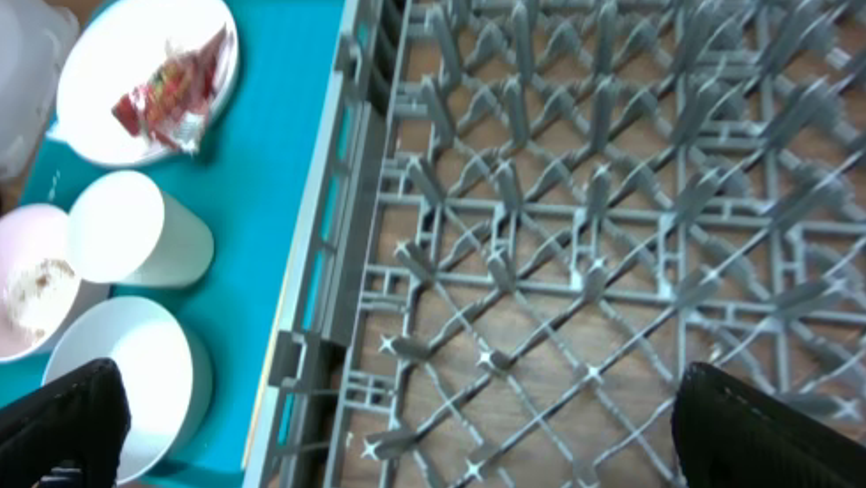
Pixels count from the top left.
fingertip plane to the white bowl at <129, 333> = 27.0 centimetres
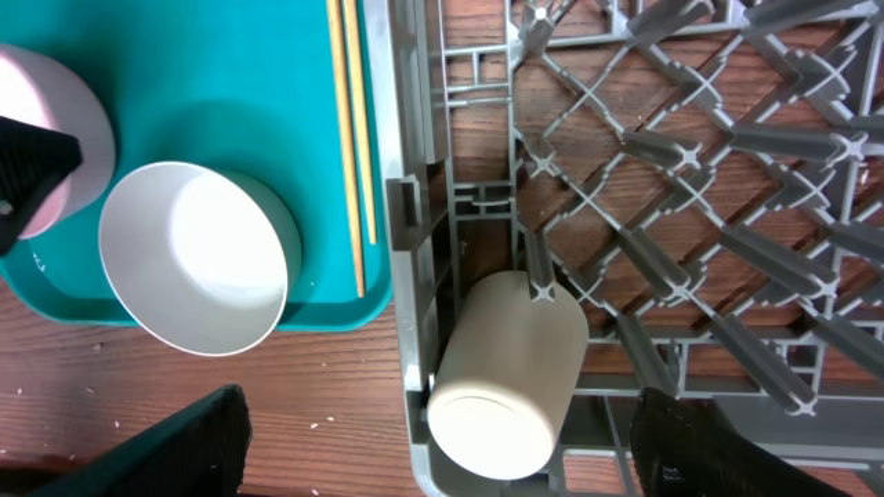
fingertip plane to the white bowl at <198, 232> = 20.6 centimetres
